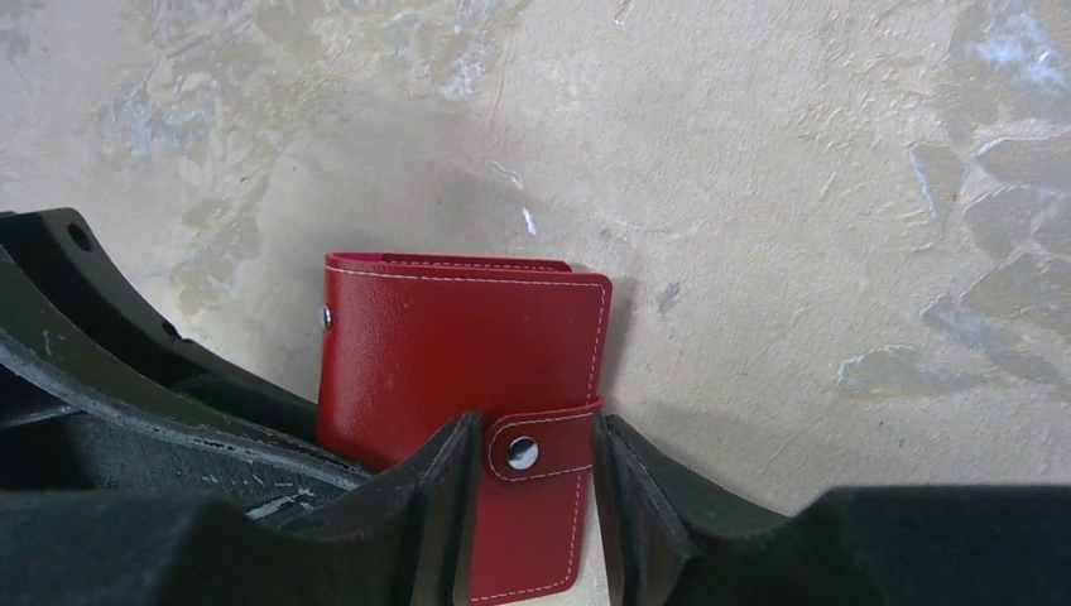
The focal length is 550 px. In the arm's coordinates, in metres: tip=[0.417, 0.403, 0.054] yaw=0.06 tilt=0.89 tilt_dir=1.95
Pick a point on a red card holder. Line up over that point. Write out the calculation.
Red card holder: at (462, 333)
Going straight down, the gripper lands at: (552, 402)
Error right in the image ~ -0.018 m
Error up in the image ~ 0.020 m
Image right, in the arm's axes = (cos(yaw), sin(yaw)) = (cos(0.06), sin(0.06)) = (0.998, 0.060)
Image up, in the arm's axes = (-sin(yaw), cos(yaw)) = (-0.060, 0.998)
Move = error right * image right + error up * image up = -0.018 * (0.998, 0.060) + 0.020 * (-0.060, 0.998) = (-0.019, 0.019) m
Goal = tip + move = (0.417, 0.403) + (-0.019, 0.019) = (0.398, 0.422) m
Length of the move = sqrt((-0.019)**2 + 0.019**2) = 0.027 m
Already lined up (within 0.02 m)? 0.027 >= 0.02, so no
